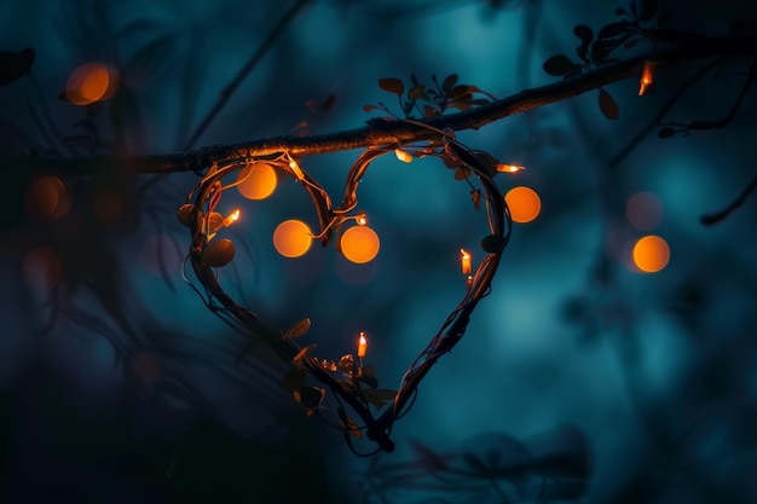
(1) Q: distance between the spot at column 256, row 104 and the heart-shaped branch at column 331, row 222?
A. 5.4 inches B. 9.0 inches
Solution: A
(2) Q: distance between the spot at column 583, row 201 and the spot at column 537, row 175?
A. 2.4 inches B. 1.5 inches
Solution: B
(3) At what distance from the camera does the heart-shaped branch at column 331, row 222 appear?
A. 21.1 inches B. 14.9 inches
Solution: A
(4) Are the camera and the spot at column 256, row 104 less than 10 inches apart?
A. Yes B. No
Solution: B
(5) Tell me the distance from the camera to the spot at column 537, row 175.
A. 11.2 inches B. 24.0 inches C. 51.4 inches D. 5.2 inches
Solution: B
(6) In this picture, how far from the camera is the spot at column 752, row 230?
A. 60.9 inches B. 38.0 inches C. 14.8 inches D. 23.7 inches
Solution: D
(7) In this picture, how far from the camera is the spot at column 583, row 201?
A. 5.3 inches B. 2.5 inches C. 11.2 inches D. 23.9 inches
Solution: D
